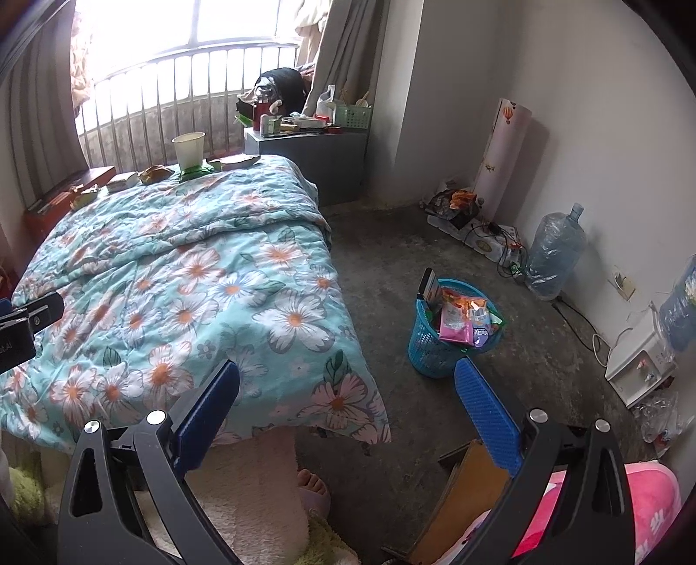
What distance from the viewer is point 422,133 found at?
4.028 ft

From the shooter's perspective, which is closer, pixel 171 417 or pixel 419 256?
pixel 171 417

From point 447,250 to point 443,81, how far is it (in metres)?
0.927

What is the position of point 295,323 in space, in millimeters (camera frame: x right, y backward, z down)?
(-46, -245, 34)

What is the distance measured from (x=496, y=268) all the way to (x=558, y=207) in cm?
53.1

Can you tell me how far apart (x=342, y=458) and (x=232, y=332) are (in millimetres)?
540

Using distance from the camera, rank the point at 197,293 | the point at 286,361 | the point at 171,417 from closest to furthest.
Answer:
the point at 171,417 → the point at 286,361 → the point at 197,293

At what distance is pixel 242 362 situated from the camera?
213 millimetres

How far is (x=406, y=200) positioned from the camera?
1.516m

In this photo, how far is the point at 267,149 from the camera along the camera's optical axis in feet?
3.418

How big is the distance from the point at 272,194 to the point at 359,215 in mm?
1024

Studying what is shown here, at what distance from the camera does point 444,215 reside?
1248mm

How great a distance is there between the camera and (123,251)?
29.1 cm

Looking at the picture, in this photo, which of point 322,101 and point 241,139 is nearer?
point 322,101

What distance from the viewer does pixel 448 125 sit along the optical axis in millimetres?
1250

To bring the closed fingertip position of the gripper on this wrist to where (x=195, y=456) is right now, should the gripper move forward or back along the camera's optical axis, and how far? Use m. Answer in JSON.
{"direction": "back", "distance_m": 0.066}

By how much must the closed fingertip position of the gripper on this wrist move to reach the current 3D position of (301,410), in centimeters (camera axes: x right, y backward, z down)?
(-4.0, -8.8, 7.2)

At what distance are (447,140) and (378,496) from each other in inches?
66.40

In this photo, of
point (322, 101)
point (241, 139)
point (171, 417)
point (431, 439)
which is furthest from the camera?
point (241, 139)

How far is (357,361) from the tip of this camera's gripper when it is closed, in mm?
111

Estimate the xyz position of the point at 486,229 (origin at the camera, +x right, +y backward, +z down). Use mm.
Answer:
(753, -1261, -308)

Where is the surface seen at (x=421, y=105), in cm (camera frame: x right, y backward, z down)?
(39.5, -110.3, -93.6)

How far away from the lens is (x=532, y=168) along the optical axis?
1.118 meters

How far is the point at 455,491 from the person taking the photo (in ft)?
1.356

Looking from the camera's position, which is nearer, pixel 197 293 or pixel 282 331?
pixel 282 331

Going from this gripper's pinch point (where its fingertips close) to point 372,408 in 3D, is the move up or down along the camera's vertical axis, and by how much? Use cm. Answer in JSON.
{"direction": "down", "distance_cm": 7.8}

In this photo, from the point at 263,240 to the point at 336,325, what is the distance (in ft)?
0.531
